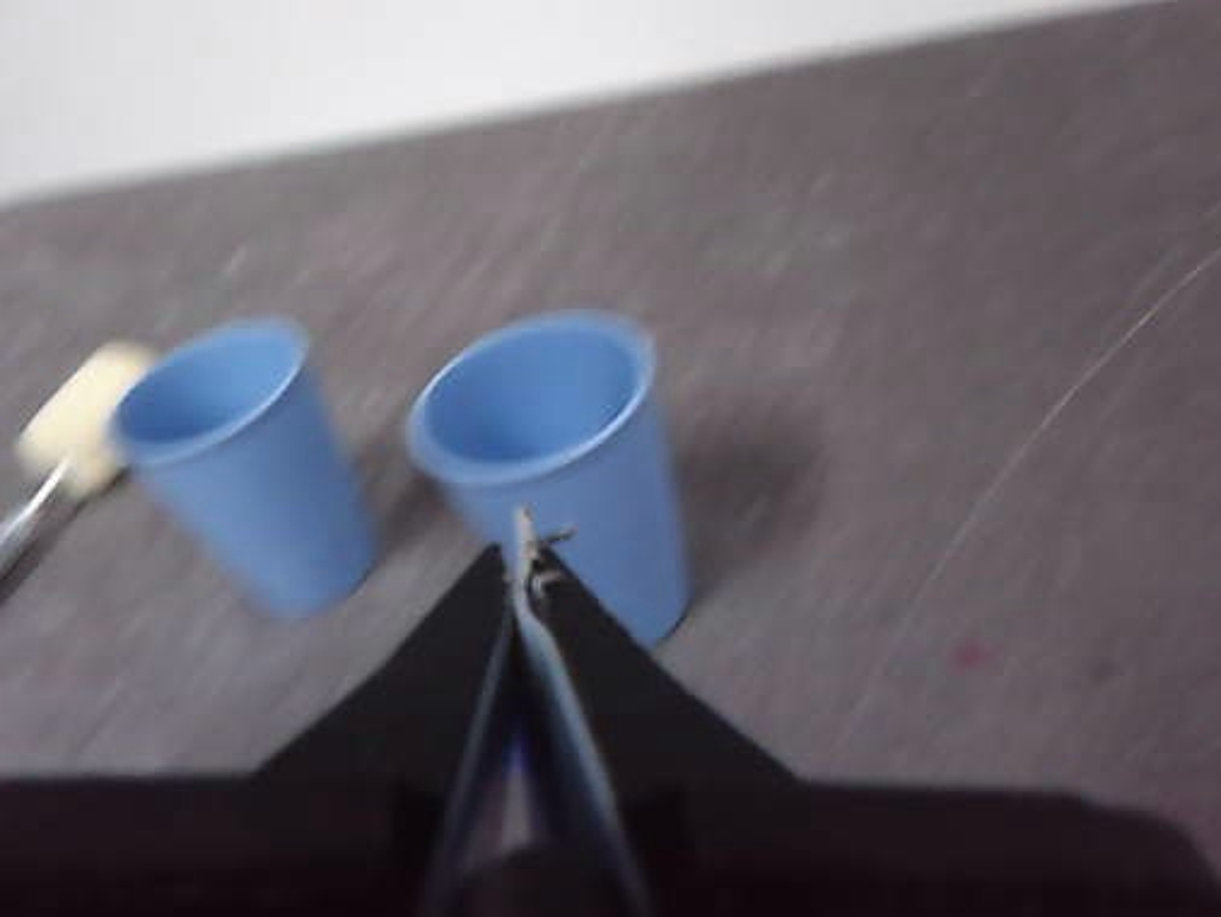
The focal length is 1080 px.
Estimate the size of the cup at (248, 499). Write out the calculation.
Actual span ~ 12.2 cm
Endpoints: (196, 341), (287, 615)
Span in the image = sqrt((287 - 196)**2 + (615 - 341)**2) = 289 px
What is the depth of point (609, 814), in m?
0.077
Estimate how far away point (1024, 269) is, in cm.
49.2
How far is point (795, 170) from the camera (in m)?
0.629
